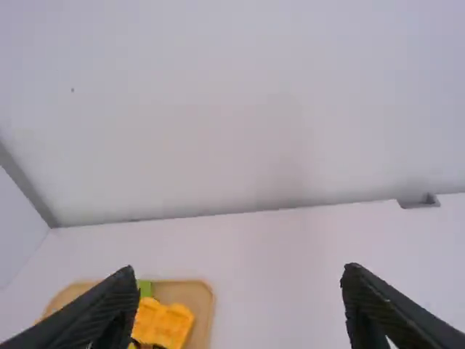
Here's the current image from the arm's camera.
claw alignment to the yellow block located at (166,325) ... left: 9.7 centimetres, down: 26.6 centimetres
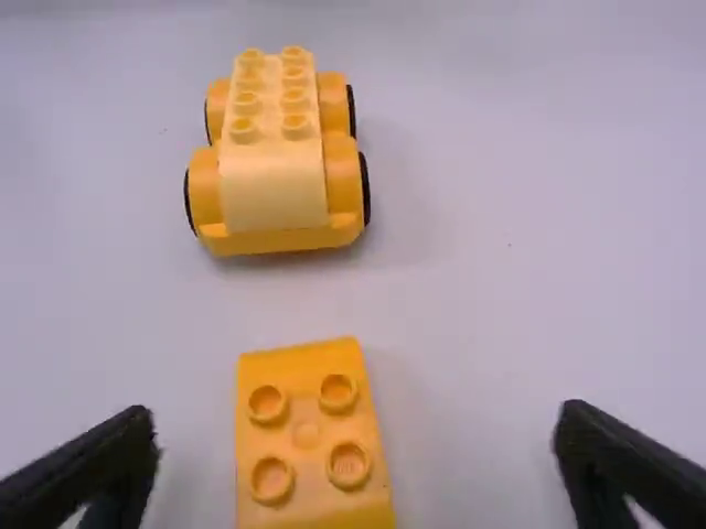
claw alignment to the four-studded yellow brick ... left: 0.9 centimetres, down: 0.2 centimetres
